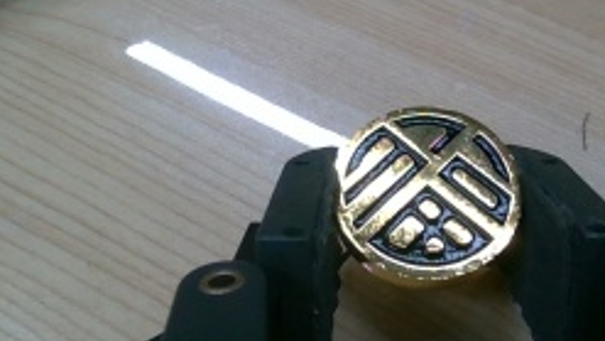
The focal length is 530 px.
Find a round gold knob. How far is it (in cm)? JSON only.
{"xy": [422, 165], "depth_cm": 7.9}
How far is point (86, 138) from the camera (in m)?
0.132
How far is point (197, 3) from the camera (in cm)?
15.3
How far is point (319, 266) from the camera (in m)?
0.070
